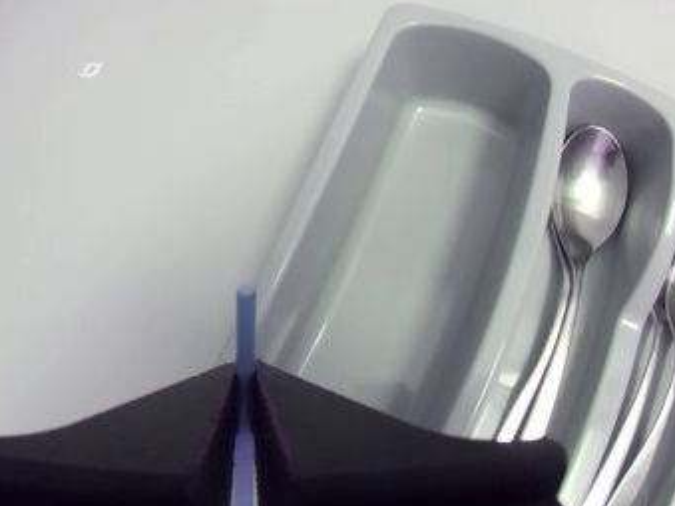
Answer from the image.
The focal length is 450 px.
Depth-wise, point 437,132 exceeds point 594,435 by 77 millimeters.
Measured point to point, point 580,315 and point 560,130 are 86 millimeters apart.
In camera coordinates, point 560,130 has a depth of 166 millimeters.
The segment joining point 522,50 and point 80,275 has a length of 264 millimeters.
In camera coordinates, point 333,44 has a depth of 266 millimeters.
